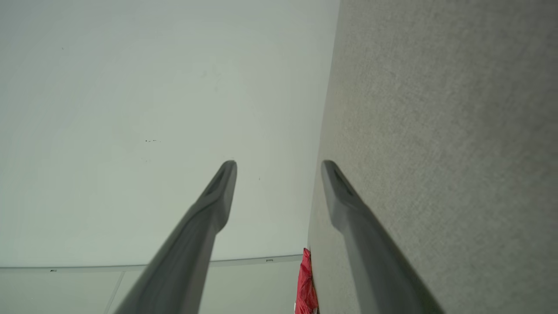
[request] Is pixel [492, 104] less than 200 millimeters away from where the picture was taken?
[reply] yes
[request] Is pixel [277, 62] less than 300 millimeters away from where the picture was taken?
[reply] no
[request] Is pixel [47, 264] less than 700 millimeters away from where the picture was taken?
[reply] no
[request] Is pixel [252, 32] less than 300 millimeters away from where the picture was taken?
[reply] no
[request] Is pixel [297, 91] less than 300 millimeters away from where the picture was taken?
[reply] no
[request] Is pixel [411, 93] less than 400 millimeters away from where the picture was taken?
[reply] yes
